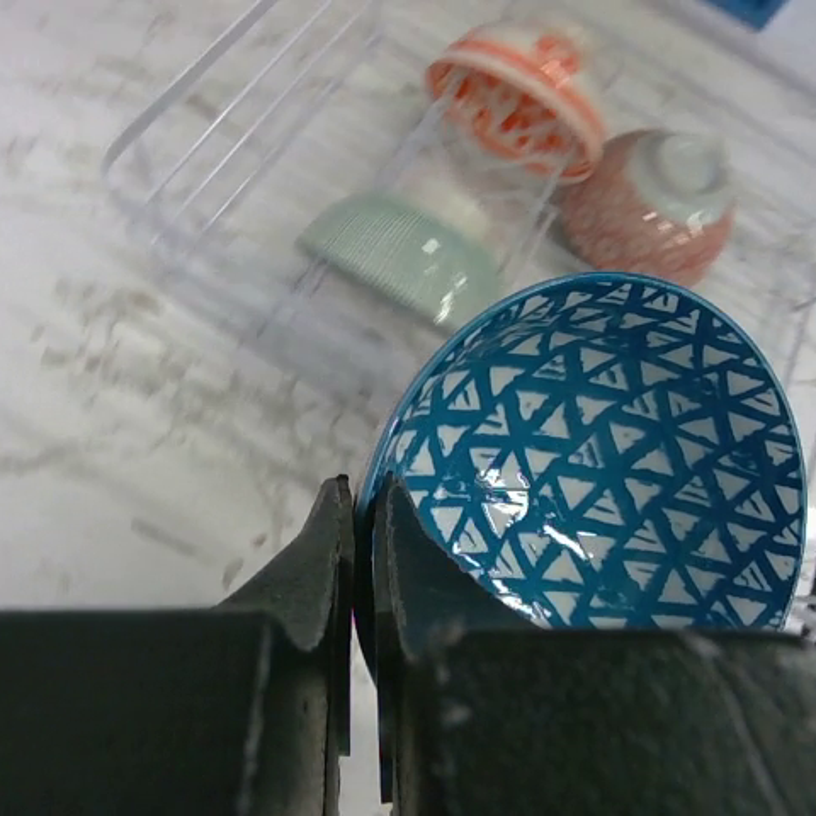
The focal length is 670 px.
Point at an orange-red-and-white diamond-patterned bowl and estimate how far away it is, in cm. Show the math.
Position in the image: (519, 80)
Endpoints: (445, 51), (604, 126)
Size in the image = sqrt((604 - 445)^2 + (126 - 51)^2) = 176 px
Actual size ≈ 9.4 cm
Distance from the camera = focal length * actual size / size in the image = 670 * 9.4 / 176 = 35.8 cm
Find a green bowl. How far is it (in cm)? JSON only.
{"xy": [371, 237], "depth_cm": 28.7}
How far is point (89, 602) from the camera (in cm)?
32.5
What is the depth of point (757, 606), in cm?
16.6
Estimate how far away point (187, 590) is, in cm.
33.6
